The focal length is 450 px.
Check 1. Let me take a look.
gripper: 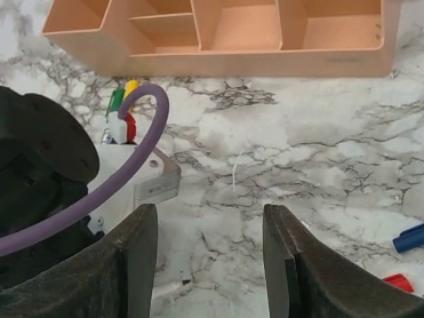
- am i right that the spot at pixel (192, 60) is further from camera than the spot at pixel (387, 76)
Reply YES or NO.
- YES
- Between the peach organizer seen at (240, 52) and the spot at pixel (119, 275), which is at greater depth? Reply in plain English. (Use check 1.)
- The peach organizer seen at (240, 52) is the farther one.
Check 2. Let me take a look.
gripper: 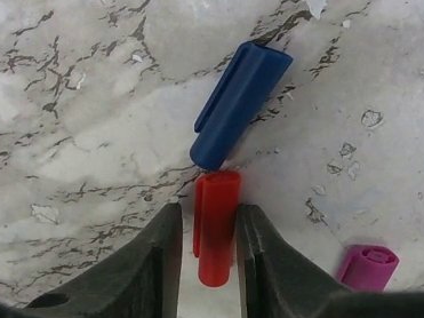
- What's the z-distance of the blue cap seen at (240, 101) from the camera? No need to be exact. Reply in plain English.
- Looks like 13 centimeters.
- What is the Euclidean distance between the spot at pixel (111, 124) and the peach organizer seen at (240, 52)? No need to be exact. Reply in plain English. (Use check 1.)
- roughly 13 centimeters
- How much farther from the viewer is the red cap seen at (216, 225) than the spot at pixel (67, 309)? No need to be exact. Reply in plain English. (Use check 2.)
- I'd say 8 centimeters.
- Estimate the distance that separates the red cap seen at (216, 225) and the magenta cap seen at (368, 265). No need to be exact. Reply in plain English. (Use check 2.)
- Around 5 centimeters.
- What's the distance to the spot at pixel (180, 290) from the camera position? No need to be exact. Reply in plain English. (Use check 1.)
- I'd estimate 38 centimeters.
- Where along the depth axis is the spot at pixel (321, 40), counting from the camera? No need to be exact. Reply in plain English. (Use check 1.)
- Around 40 centimeters.
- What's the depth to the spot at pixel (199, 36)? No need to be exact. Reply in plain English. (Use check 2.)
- 13 centimeters from the camera.
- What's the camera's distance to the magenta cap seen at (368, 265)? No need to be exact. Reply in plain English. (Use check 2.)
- Roughly 14 centimeters from the viewpoint.
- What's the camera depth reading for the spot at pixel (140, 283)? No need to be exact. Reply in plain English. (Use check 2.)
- That's 9 centimeters.
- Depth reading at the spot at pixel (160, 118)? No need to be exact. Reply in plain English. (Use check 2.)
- About 14 centimeters.
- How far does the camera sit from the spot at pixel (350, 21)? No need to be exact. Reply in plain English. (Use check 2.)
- The depth is 12 centimeters.
